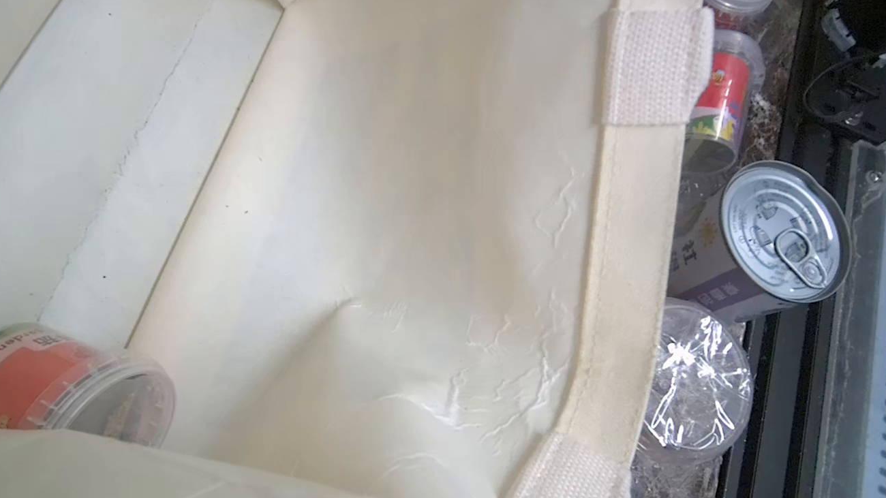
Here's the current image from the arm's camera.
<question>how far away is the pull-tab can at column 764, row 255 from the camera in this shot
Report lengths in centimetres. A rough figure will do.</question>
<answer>24</answer>
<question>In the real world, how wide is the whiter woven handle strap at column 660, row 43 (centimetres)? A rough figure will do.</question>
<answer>3</answer>
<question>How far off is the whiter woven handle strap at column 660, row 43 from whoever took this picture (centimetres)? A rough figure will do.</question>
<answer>14</answer>
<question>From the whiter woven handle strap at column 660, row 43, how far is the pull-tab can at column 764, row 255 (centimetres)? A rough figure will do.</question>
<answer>15</answer>
